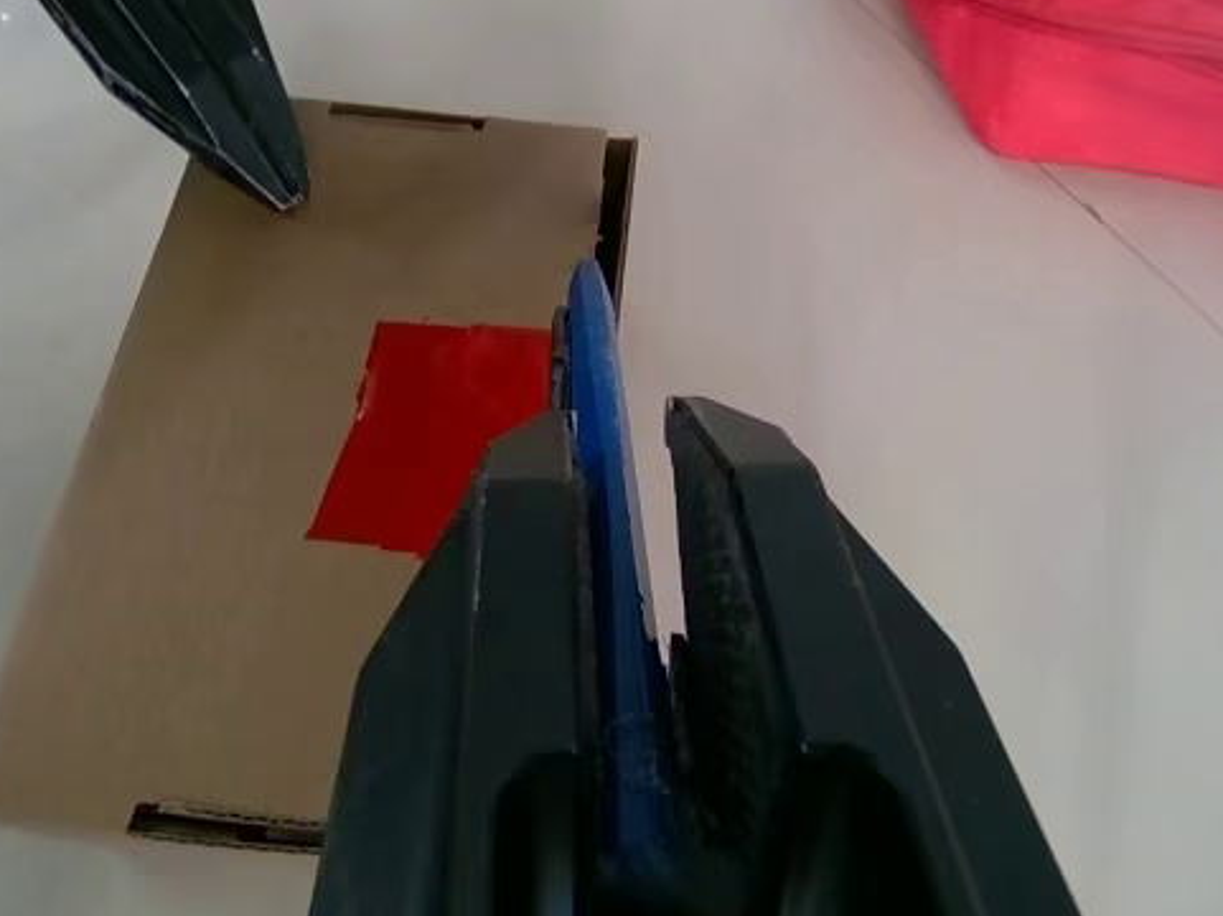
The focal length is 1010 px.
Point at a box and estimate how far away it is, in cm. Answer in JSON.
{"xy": [194, 639], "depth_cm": 15.7}
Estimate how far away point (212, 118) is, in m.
0.19
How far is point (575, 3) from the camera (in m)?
0.33
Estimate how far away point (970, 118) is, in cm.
31.0
